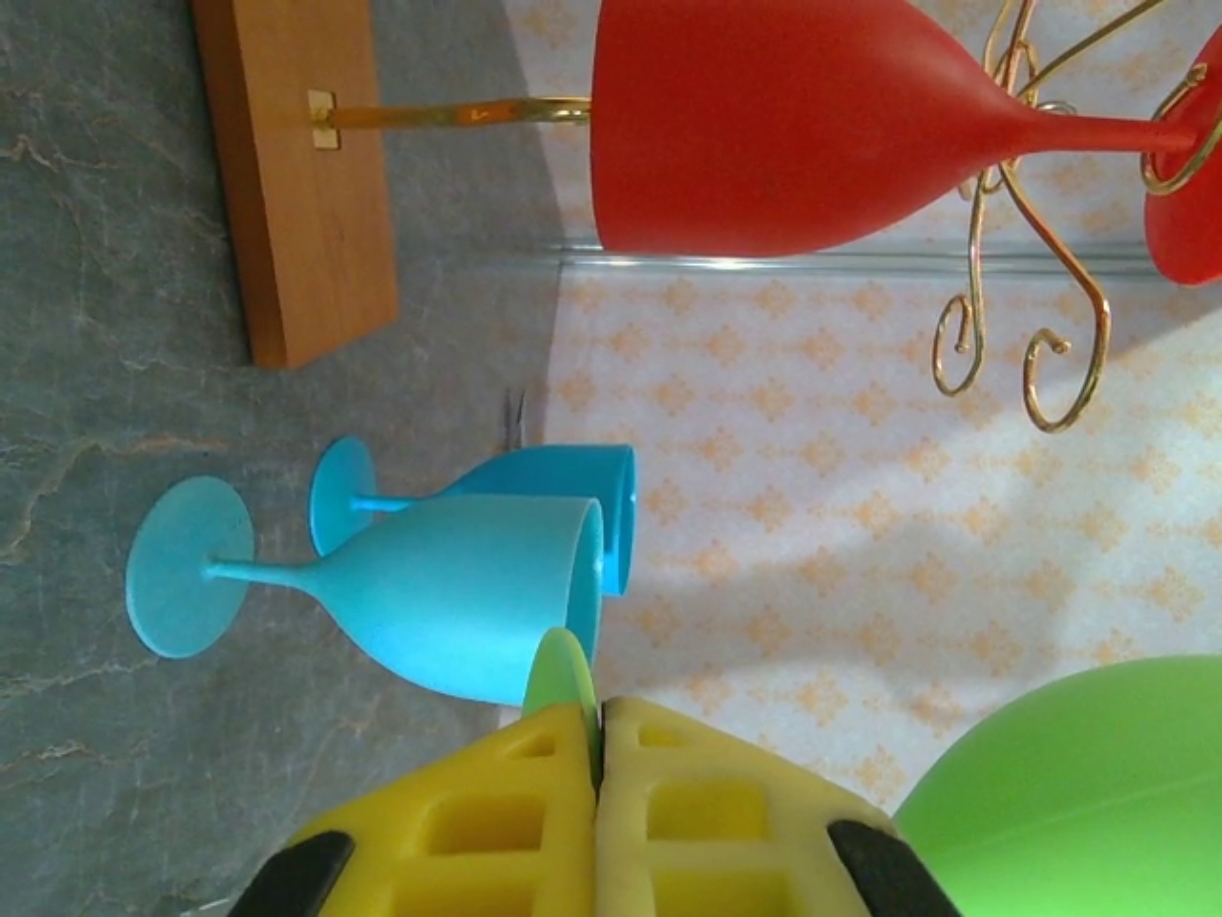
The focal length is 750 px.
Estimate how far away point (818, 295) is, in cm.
98.4
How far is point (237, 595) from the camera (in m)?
0.34
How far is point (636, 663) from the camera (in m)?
0.85
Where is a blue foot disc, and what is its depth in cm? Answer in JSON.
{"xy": [180, 610], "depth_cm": 30.1}
